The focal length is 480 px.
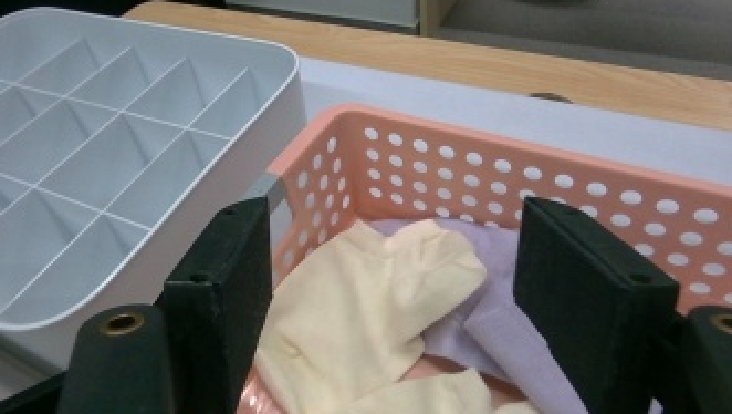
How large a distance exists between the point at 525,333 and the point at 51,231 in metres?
0.295

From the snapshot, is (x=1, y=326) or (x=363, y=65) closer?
(x=1, y=326)

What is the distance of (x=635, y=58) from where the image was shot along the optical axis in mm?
1419

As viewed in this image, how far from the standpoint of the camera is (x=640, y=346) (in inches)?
2.82

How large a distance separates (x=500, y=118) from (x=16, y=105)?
393 mm

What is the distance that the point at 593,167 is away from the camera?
22.4 cm

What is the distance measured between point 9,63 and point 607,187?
0.493m

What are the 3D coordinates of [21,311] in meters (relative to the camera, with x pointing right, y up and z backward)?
(-0.175, -0.053, -0.237)

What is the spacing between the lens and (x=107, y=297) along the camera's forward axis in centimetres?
21.1

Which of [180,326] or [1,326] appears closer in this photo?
[180,326]

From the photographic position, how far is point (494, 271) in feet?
0.841

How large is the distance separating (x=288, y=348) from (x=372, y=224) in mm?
96

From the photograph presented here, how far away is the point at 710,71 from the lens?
53.05 inches

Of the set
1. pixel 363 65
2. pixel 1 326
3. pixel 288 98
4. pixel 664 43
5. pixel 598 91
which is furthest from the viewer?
pixel 664 43

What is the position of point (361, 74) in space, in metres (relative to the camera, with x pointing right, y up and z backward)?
(-0.004, 0.122, -0.440)

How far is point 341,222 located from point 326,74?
0.640ft

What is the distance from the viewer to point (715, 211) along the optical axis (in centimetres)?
21.1

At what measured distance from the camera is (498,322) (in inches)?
8.97

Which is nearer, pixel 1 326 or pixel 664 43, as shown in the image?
pixel 1 326

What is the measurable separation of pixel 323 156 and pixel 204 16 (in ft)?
1.398

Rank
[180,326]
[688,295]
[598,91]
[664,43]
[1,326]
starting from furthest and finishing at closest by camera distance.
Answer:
[664,43] > [598,91] > [688,295] > [1,326] > [180,326]

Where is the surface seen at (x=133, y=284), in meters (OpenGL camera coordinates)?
(-0.109, -0.036, -0.223)

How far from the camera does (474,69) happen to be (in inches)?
18.07
